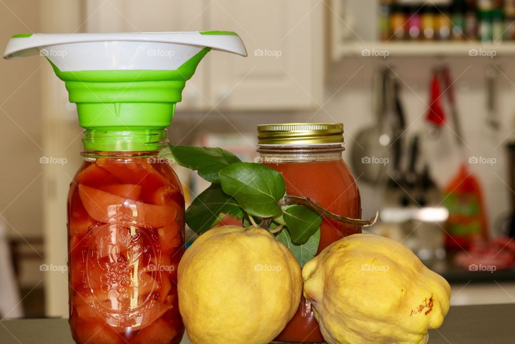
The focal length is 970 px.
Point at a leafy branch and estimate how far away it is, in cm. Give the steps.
Position in the image: (252, 199)
Edges: (166, 155), (370, 224)
Span in pixels = √((370 − 166)² + (224 − 155)²) = 215 px
True span ≈ 17.8 cm
Distance from the camera = focal length × true span / span in pixels = 970 × 17.8 / 215 = 80.3 cm
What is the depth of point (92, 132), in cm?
80.6
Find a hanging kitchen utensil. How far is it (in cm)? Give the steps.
Position in the image: (375, 134)
Edges: (367, 181), (388, 68)
Span in pixels = √((388 − 367)² + (181 − 68)²) = 115 px
True span ≈ 27.7 cm
Distance from the camera = focal length × true span / span in pixels = 970 × 27.7 / 115 = 233.6 cm
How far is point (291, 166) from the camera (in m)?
0.839
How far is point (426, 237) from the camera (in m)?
2.207
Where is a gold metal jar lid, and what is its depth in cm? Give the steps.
Position in the image: (300, 134)
Edges: (257, 135), (342, 133)
Span in pixels = √((342 − 257)² + (135 − 133)²) = 85 px
True span ≈ 7.2 cm
Distance from the camera = focal length × true span / span in pixels = 970 × 7.2 / 85 = 82.2 cm
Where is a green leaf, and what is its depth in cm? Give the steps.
Position in the image: (203, 160)
Edges: (170, 153), (241, 160)
Span in pixels = √((241 − 170)² + (160 − 153)²) = 71 px
True span ≈ 6.0 cm
Distance from the camera = focal length × true span / span in pixels = 970 × 6.0 / 71 = 82.0 cm
